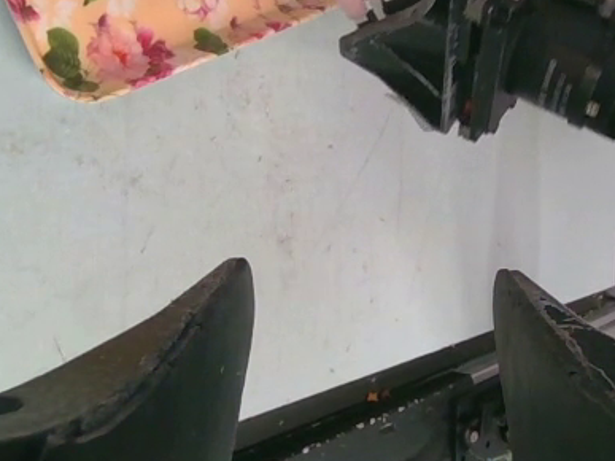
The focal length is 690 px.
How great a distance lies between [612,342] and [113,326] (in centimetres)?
30.5

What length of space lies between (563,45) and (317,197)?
21.6 cm

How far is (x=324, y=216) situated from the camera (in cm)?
46.1

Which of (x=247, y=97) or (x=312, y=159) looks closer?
(x=247, y=97)

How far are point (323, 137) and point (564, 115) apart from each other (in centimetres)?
19.4

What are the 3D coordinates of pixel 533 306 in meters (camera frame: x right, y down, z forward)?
(0.037, 0.012, 0.110)

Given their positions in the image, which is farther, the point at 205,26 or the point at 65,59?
the point at 205,26

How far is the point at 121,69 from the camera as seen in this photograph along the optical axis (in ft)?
1.14

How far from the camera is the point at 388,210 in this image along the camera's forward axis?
506 millimetres

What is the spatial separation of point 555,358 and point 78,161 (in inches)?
11.53

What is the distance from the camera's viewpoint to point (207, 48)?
0.37 metres

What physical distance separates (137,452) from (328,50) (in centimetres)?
39.6

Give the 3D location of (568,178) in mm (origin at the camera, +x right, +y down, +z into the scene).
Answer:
(282, -56, 709)

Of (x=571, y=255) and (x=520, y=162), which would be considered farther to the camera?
(x=571, y=255)

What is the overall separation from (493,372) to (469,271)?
105mm

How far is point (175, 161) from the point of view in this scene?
0.38 m

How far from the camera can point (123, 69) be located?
34.7 cm

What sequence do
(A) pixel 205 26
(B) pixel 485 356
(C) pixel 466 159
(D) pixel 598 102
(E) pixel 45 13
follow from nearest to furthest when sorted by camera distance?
1. (D) pixel 598 102
2. (E) pixel 45 13
3. (A) pixel 205 26
4. (C) pixel 466 159
5. (B) pixel 485 356

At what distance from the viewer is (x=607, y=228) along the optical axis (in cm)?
79.4

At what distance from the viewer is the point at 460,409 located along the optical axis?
22.98 inches

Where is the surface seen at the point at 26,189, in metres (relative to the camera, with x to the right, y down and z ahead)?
(-0.127, -0.019, 0.327)

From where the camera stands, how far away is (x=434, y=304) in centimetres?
55.9

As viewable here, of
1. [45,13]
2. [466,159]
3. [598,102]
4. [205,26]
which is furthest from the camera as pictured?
[466,159]
